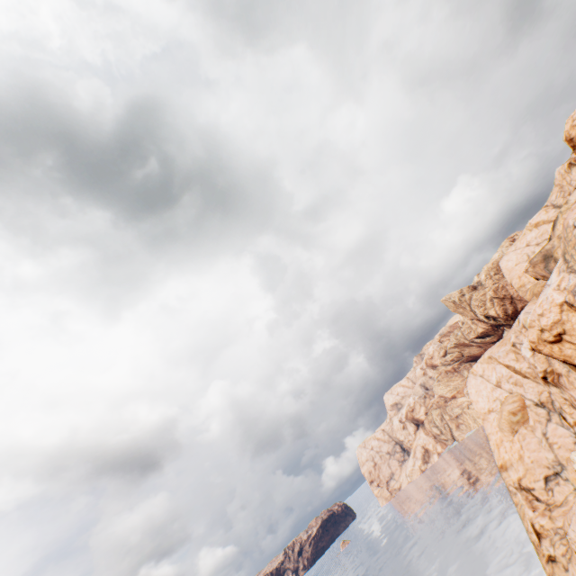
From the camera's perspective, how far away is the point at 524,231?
47.5 metres

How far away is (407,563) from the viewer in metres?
65.4

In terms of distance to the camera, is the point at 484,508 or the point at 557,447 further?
the point at 484,508

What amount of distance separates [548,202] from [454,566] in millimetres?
62136

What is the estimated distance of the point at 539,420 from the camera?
37.8m

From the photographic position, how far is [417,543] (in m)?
70.9

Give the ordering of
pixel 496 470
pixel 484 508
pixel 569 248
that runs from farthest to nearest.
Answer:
1. pixel 496 470
2. pixel 484 508
3. pixel 569 248

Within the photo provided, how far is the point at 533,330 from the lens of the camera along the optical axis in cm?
2620

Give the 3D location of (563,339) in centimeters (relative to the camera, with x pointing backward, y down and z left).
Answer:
(-2441, 439, -2338)

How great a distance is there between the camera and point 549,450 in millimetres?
36500

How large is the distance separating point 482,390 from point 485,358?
505cm

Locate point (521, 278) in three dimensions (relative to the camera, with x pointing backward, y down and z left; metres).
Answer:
(-42.59, -1.40, -34.54)

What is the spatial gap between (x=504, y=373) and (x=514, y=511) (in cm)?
2763

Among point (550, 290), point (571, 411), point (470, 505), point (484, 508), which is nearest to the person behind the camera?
point (550, 290)

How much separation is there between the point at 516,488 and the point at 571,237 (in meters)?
36.9

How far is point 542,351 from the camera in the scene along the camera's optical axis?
2648cm

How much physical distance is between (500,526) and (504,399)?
25.1 m

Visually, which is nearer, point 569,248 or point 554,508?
point 569,248

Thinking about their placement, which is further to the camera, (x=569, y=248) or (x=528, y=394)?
(x=528, y=394)

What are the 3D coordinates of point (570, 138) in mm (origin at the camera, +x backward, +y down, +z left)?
(-37125, -19317, -36371)

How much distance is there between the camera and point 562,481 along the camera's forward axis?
35.7 meters

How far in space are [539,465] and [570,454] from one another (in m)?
6.54

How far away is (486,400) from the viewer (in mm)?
45094
